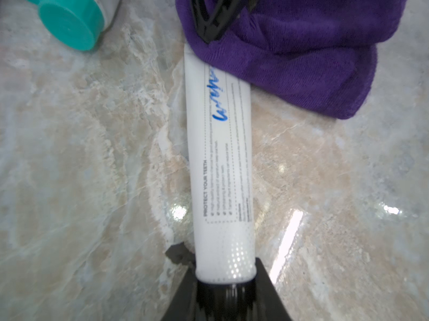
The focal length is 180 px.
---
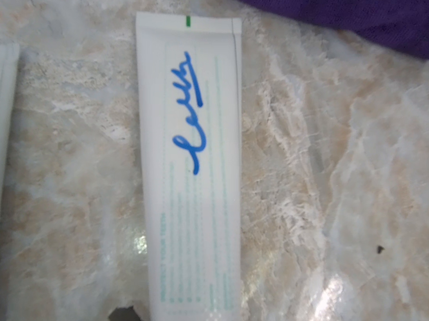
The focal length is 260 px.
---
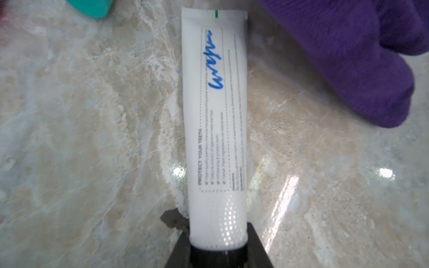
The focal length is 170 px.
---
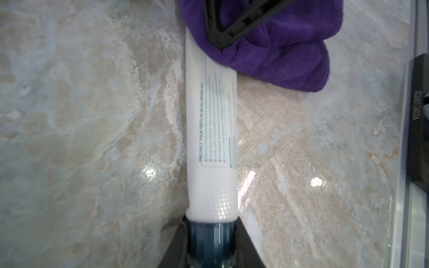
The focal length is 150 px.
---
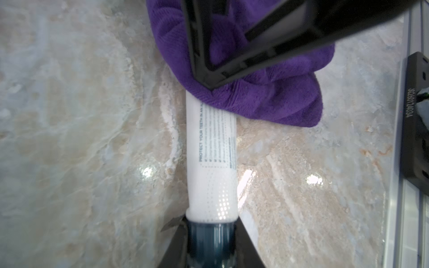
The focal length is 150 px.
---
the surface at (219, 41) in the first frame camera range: 11.9 centimetres.
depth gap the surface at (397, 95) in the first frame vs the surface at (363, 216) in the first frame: 2.4 centimetres.
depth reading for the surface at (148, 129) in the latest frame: 10.5 centimetres.
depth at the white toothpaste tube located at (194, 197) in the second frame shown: 9.9 centimetres.
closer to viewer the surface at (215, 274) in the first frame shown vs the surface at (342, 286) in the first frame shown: The surface at (215, 274) in the first frame shown.
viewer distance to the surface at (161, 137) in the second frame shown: 10.8 centimetres.
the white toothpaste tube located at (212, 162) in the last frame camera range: 8.8 centimetres.
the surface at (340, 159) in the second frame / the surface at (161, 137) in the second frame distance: 8.2 centimetres.
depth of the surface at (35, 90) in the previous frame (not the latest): 9.5 centimetres.
